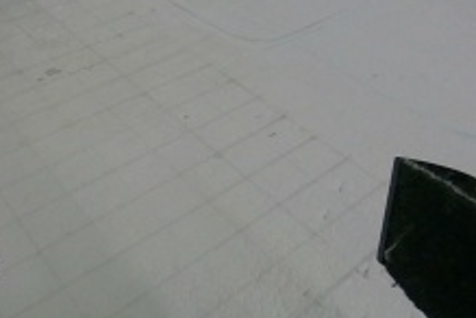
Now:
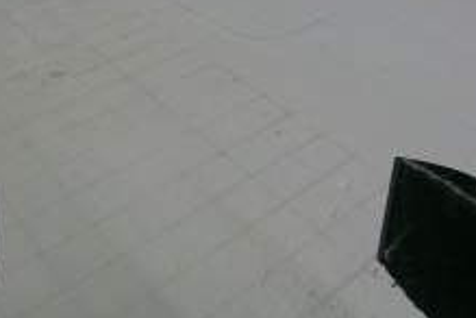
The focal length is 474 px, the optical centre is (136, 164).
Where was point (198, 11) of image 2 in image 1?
[194, 12]
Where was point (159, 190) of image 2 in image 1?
[156, 190]
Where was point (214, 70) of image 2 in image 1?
[209, 71]
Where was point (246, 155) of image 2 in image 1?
[241, 157]
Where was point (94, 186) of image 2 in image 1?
[91, 184]
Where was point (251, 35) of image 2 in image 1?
[245, 37]
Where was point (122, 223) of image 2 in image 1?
[119, 222]
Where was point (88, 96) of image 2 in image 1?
[84, 95]
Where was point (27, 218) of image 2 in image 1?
[24, 216]
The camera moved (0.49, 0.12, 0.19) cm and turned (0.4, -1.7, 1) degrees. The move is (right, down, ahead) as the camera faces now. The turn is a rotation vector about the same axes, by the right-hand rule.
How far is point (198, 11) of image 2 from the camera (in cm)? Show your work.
Same point in image 1: (194, 12)
Lens distortion: small
Without the rotation = (194, 12) rotated by (-0.4, 1.7, -1) degrees = (206, 14)
Disparity in x = 206 − 198 = 8 px, too small to triangulate
Depth by eye ≈ 32.2 cm
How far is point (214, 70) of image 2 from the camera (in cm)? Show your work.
Same point in image 1: (209, 71)
Lens distortion: small
Without the rotation = (209, 71) rotated by (-0.4, 1.7, -1) degrees = (222, 73)
Disparity in x = 222 − 214 = 8 px, too small to triangulate
Depth by eye ≈ 27.0 cm
